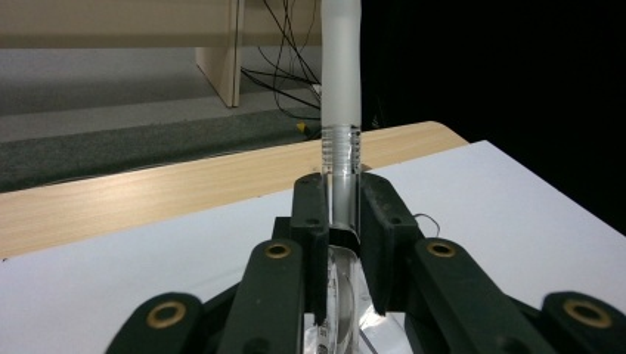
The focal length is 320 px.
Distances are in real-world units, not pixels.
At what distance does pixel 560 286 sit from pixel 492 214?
97 mm

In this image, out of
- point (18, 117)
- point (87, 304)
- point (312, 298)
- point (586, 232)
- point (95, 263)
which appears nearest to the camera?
point (312, 298)

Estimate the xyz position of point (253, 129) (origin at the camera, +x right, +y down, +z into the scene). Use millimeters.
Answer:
(-303, -244, 1625)

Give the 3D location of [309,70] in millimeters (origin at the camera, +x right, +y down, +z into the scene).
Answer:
(-23, -682, 2038)

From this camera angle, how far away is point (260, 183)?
37.4 cm

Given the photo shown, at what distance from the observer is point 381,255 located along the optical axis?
77 millimetres

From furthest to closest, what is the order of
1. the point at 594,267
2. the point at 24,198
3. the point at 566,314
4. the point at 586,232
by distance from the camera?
the point at 586,232, the point at 594,267, the point at 24,198, the point at 566,314

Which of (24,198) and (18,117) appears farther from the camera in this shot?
(18,117)

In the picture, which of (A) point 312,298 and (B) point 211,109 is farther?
(B) point 211,109

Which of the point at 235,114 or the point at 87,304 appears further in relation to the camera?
the point at 235,114

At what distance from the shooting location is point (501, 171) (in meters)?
0.455

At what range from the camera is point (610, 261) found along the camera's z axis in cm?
35.8

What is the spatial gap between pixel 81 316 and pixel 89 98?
1.721 m

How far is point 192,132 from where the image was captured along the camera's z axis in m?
1.516

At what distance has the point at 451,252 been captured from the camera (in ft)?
0.231

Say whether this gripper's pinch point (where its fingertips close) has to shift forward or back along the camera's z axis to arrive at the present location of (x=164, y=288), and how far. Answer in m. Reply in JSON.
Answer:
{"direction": "forward", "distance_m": 0.126}

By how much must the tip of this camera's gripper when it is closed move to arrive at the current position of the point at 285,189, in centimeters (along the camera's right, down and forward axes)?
(-4.1, 0.7, 26.2)

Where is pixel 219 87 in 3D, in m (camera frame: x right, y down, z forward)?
(-0.519, -0.496, 1.772)

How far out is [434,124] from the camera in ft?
1.876

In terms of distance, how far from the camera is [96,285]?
23.1 cm

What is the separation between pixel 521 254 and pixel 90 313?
394 millimetres

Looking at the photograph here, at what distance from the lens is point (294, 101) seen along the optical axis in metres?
1.921

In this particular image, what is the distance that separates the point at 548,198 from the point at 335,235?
0.450 meters

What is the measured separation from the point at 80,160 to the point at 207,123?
55.7cm

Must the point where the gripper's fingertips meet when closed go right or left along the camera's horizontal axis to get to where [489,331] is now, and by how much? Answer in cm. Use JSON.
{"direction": "right", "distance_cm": 1.7}

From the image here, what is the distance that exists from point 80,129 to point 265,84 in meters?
1.011

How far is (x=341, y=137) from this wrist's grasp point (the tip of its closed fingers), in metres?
0.022
